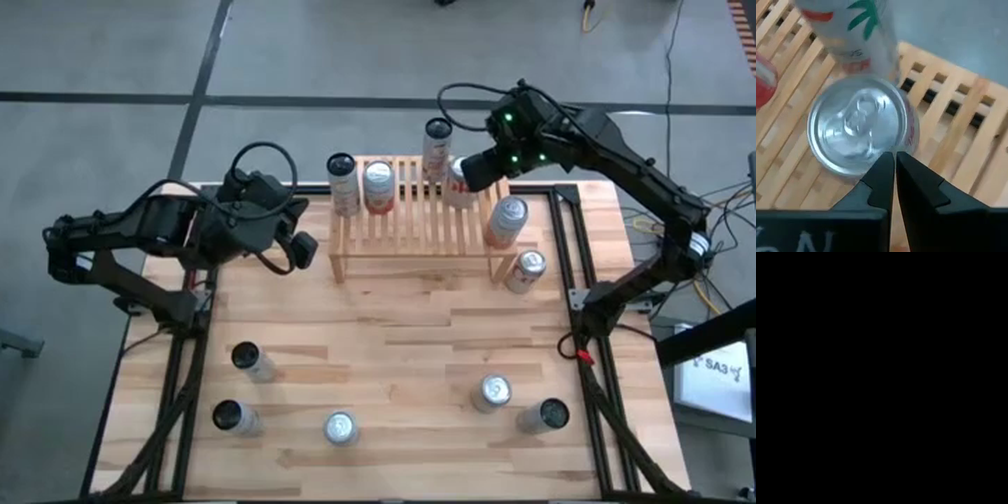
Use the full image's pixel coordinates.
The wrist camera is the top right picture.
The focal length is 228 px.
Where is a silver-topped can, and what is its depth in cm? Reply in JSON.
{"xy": [858, 131], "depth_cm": 12.3}
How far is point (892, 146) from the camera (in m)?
0.119
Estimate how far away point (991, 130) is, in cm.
22.4
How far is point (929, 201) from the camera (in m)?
0.061
